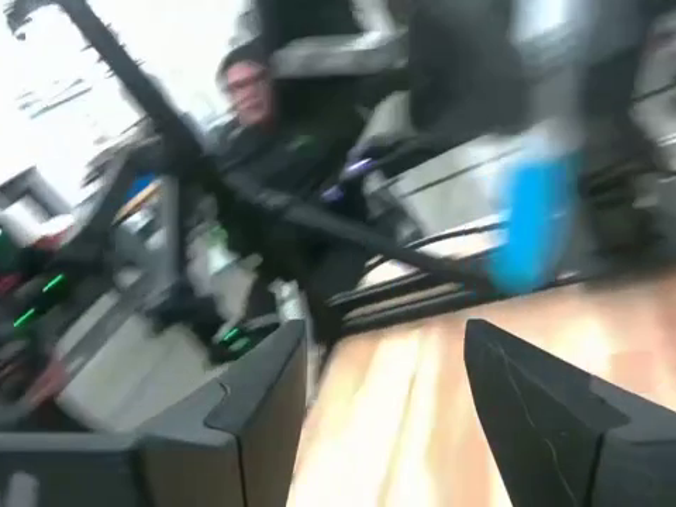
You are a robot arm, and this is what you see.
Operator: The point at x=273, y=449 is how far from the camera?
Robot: 7.6 cm.
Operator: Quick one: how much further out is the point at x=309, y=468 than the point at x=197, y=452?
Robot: 41.5 cm.
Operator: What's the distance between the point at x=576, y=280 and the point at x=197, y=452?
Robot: 46.0 cm.
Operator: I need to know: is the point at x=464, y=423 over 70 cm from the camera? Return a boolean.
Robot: False
